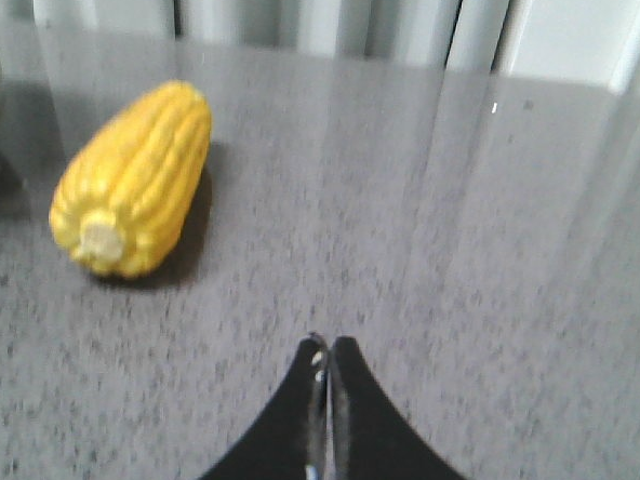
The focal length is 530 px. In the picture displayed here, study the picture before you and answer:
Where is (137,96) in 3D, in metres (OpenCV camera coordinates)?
(-0.144, -0.113, 0.422)

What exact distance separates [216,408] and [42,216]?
0.495 feet

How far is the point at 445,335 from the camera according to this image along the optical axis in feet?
0.727

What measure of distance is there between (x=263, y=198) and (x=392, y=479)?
0.249 metres

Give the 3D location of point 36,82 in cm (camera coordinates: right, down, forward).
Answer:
(-22.4, -12.5, 42.4)

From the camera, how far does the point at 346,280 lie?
0.246 meters

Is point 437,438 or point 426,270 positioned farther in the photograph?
point 426,270

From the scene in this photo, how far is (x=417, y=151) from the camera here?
0.387 metres

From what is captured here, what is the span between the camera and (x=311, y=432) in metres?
0.078

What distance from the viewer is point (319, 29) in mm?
582

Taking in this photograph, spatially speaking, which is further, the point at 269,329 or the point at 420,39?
the point at 420,39

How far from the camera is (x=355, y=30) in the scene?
23.05 inches

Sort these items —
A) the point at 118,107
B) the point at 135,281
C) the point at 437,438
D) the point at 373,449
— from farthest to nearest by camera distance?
the point at 118,107 > the point at 135,281 > the point at 437,438 > the point at 373,449

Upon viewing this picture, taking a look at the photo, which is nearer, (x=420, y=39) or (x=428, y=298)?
(x=428, y=298)

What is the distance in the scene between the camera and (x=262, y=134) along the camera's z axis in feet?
1.260

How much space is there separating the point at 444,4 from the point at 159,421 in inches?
20.82

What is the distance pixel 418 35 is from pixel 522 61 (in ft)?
0.391

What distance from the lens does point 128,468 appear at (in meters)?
0.159

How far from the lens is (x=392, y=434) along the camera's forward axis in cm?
7.7

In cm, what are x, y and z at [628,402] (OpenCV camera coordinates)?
(11.6, 6.1, 20.0)

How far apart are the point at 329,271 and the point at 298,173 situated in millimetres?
105

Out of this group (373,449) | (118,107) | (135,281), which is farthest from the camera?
(118,107)

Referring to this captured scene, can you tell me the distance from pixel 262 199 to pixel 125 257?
0.343ft
